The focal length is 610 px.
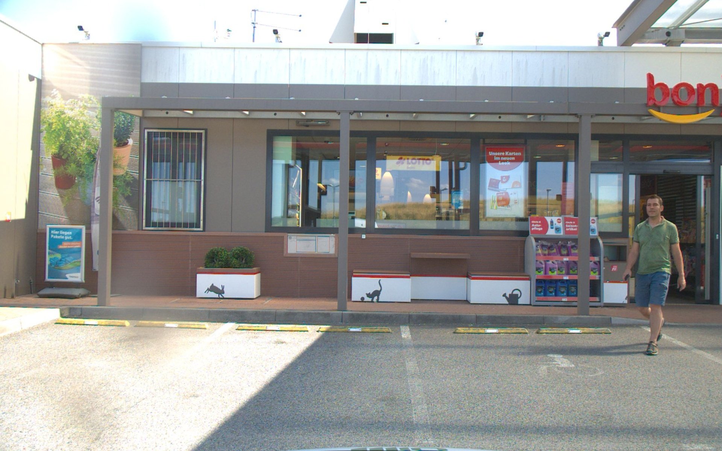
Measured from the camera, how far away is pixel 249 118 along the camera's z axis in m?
10.9

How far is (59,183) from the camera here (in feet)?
35.8

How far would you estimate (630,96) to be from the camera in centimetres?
1084

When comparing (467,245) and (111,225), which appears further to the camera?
(467,245)

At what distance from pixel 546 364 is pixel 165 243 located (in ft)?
23.3

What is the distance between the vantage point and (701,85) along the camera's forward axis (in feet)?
35.6

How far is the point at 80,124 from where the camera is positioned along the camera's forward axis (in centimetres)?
1092

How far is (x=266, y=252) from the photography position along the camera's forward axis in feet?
35.5

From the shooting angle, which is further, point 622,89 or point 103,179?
point 622,89

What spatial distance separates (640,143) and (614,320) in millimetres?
5274

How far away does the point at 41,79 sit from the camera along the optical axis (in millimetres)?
10900

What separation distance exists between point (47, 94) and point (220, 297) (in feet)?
15.6

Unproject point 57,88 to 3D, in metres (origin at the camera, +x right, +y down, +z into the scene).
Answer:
(-5.57, -2.29, 10.93)

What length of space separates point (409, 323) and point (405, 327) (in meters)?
0.29

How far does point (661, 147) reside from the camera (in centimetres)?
1342

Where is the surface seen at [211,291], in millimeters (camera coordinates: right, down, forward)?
(-2661, 1128, 10389)

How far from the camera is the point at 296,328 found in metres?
8.31

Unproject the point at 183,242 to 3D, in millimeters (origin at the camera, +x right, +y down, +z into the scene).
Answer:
(-3274, 360, 10843)

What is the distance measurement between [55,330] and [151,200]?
10.9ft

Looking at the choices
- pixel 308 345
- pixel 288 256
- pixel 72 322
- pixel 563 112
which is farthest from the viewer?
pixel 288 256

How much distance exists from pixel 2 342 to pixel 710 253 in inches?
441

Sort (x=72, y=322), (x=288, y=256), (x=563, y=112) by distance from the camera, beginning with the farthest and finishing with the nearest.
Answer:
(x=288, y=256) > (x=563, y=112) > (x=72, y=322)

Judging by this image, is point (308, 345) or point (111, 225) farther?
point (111, 225)
